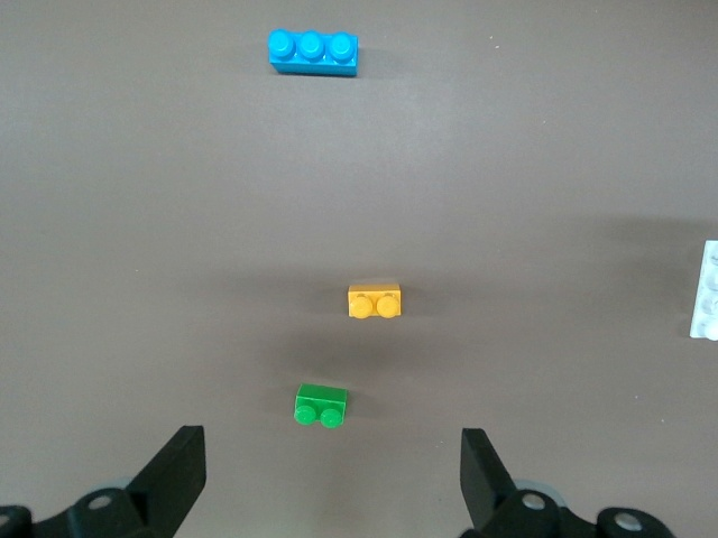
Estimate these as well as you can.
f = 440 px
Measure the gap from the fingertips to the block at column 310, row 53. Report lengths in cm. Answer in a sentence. The block at column 310, row 53 lies roughly 42.0 cm from the fingertips.
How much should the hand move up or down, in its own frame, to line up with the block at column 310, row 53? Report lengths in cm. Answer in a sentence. The TCP, moving up or down in gripper coordinates to center on the block at column 310, row 53, needs to go 26.9 cm up.
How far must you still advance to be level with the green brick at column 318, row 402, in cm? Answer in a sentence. The fingertips would draw level with the green brick at column 318, row 402 after a forward move of 36.0 cm.
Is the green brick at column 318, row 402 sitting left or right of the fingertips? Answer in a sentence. With respect to the fingers, the green brick at column 318, row 402 is located on the left.
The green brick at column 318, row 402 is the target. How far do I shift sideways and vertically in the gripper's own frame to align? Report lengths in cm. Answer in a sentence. The alignment correction needed for the green brick at column 318, row 402 in the gripper's frame is 4.5 cm left and 12.9 cm down.
